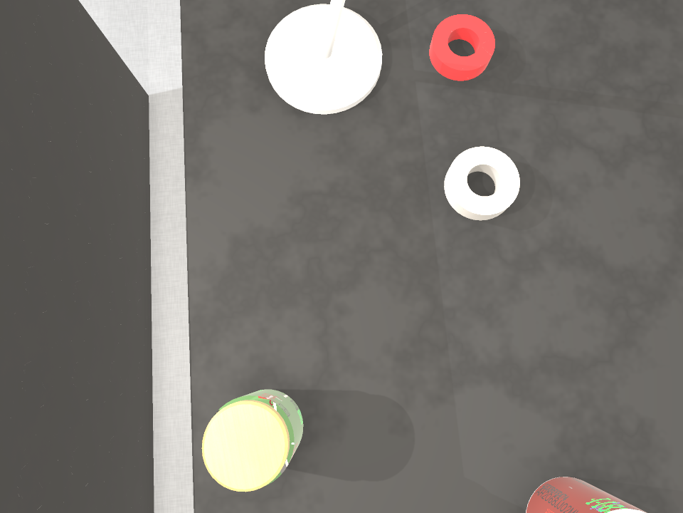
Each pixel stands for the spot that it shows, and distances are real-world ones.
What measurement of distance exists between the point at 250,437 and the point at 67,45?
0.896 metres

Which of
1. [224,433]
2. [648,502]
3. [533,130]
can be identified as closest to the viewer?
[224,433]

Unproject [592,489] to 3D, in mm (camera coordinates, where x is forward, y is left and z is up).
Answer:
(412, -198, -183)

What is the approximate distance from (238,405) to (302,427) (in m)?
0.103

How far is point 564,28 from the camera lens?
1.793ft

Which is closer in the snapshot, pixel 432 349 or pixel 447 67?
pixel 432 349

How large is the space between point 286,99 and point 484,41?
207 mm

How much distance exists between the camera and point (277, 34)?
526mm

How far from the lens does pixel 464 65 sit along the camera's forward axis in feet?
1.698

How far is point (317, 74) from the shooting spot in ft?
1.698

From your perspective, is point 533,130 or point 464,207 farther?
point 533,130

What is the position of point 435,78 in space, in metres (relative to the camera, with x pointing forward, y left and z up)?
(0.536, -0.096, 0.183)

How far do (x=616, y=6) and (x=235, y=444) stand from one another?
0.569m

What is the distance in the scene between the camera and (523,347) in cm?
48.2

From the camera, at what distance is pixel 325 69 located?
1.701ft

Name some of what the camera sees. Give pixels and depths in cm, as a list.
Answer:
- jar (252,439): 35.9 cm

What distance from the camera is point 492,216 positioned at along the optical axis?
496mm

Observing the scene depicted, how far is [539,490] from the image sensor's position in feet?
1.469
